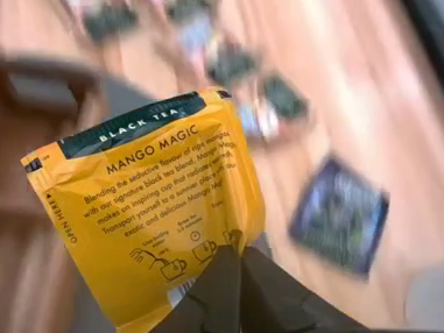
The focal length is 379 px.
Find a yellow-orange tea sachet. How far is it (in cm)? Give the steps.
Location: (148, 197)
Endpoints: (71, 254), (248, 153)
Apparent size = √((248 - 71)² + (254 - 153)²) = 204 px
Real size ≈ 5.6 cm
Depth = focal length × real size / apparent size = 379 × 5.6 / 204 = 10.4 cm
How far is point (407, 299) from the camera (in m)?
0.268
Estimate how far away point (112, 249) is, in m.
0.100
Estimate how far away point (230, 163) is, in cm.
10.6
